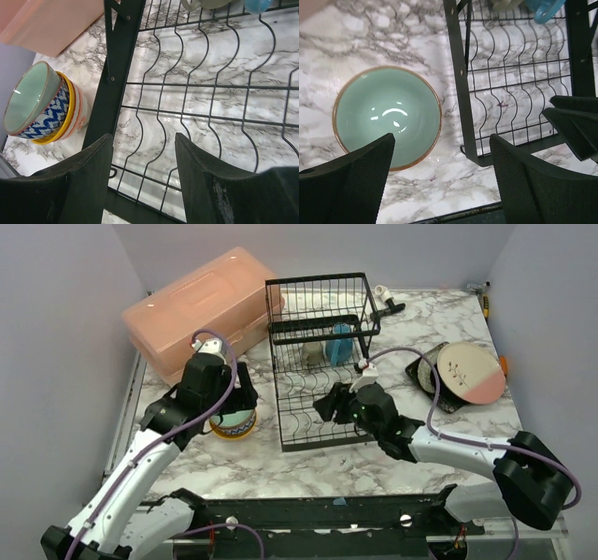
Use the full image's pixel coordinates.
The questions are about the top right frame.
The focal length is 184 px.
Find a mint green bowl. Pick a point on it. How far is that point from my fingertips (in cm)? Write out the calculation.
Where the fingertips would meet: at (441, 137), depth ≈ 14.9 cm
Mint green bowl: at (387, 117), depth ≈ 23.2 cm
Forward = object depth - fingertip depth = 23.2 - 14.9 = 8.3 cm
Right of the fingertips ≈ -7.2 cm
Down from the fingertips ≈ -1.5 cm
Total distance = √(forward² + right² + down²) = √(8.3² + (-7.2)² + (-1.5)²) = 11.1 cm
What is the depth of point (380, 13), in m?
0.301
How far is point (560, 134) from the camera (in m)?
0.252
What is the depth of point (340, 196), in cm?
7.7
